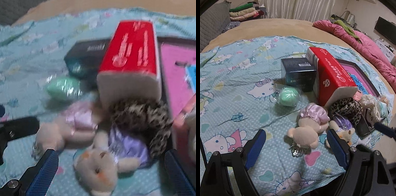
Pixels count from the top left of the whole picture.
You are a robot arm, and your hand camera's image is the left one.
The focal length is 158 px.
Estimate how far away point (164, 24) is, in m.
0.44
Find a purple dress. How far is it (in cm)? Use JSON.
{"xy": [131, 147], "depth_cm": 18.3}
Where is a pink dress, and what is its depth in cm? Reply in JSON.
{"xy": [83, 120], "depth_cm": 20.2}
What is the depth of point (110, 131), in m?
0.20
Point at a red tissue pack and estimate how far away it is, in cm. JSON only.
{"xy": [131, 63], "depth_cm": 18.0}
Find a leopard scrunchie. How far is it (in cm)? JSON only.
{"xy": [141, 119], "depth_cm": 17.6}
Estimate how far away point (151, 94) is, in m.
0.19
